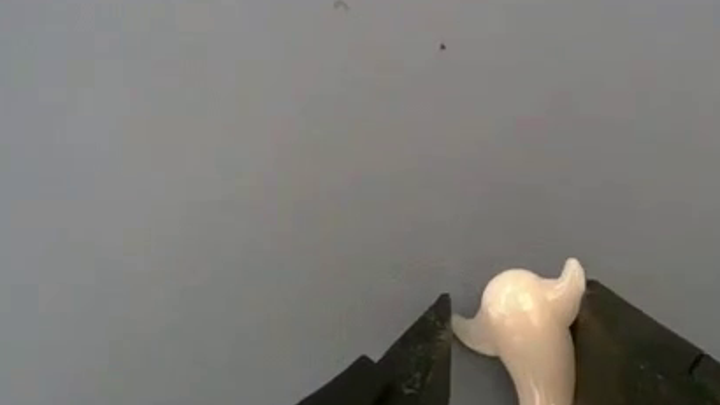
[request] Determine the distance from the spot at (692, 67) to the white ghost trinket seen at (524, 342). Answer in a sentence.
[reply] I get 66 mm.
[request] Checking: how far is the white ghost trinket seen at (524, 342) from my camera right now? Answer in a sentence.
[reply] I'd say 90 mm.
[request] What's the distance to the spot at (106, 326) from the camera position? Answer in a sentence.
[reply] The depth is 110 mm.
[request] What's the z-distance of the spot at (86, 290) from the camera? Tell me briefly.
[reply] 112 mm.
